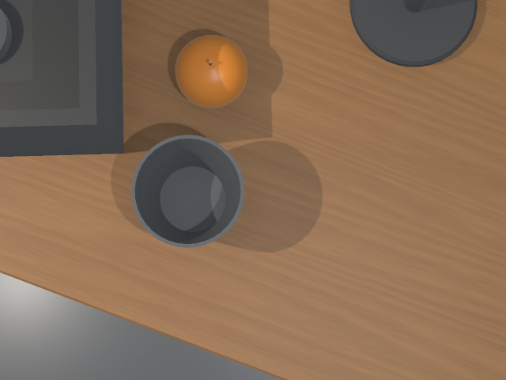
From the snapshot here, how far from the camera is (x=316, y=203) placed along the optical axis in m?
0.94

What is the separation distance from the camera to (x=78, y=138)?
0.83m

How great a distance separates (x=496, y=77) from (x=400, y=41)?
0.310ft

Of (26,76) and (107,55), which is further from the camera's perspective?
(26,76)

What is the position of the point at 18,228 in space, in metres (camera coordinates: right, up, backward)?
(-0.207, -0.034, -0.932)

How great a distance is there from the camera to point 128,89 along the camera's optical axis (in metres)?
0.94

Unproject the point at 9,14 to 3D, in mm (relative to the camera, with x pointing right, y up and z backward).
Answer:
(-219, 157, -946)

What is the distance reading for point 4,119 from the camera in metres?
0.77

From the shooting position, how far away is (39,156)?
937 millimetres

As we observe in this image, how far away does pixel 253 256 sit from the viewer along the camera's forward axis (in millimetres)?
931

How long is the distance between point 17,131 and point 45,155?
0.14 metres

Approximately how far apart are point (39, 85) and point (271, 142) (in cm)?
21.3

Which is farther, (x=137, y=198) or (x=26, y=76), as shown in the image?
(x=26, y=76)

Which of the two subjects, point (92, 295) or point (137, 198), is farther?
point (92, 295)

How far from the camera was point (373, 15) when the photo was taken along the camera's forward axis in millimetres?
937

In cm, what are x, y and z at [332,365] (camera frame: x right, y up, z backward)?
(7.0, -15.3, -92.2)

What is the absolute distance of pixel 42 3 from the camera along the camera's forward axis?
3.107 ft

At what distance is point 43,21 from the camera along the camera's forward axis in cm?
94.5

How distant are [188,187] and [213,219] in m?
0.04

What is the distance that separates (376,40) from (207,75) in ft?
0.52

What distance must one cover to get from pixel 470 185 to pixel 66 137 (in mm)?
359
